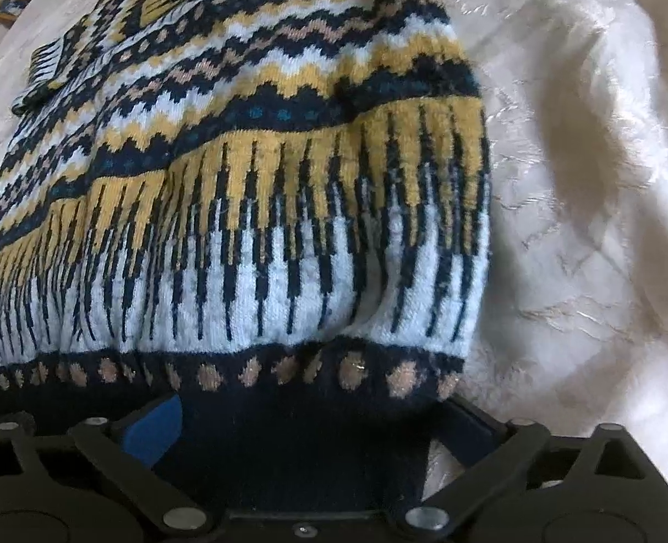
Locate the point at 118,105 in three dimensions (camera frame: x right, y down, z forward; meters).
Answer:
(-0.123, -0.099, 0.201)

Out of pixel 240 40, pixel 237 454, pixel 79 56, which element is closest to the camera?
pixel 237 454

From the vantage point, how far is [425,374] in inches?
4.66

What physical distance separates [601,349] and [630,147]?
0.068m

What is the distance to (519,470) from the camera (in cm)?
6.6

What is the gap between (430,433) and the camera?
118 mm

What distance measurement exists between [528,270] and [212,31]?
0.707ft

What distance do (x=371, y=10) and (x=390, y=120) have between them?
0.078 meters

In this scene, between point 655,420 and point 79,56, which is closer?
point 655,420

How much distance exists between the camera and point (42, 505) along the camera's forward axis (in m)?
0.045

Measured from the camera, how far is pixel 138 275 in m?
0.157

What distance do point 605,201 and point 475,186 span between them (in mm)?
46

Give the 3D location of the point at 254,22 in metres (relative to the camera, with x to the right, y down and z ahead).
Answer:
(-0.042, -0.140, 0.195)

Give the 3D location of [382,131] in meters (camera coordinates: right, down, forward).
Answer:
(0.017, -0.050, 0.140)

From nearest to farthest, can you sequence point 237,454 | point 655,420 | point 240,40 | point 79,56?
point 655,420 → point 237,454 → point 240,40 → point 79,56

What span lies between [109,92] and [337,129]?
0.177 m

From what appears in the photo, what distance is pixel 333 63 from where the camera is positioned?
0.540 feet

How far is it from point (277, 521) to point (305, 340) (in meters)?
0.086

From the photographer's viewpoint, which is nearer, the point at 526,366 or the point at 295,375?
the point at 526,366

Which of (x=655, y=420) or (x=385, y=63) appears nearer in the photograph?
(x=655, y=420)

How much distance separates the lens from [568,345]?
11.2 cm

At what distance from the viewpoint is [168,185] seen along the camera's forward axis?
17.2 centimetres

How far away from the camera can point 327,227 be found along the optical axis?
140 mm
